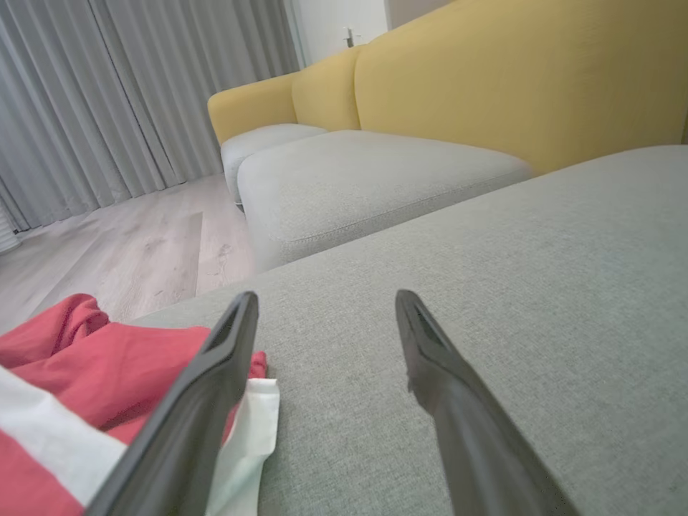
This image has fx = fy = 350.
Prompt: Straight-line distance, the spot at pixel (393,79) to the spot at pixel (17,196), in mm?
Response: ~3479 millimetres.

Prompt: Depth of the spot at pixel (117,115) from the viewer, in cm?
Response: ~297.5 centimetres.

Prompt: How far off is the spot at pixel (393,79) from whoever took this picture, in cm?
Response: ~122.5 centimetres.

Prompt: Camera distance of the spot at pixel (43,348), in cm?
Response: ~17.5 centimetres.

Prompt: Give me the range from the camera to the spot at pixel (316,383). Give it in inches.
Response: ~8.7 inches.

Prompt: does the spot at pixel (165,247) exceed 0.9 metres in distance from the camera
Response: Yes.

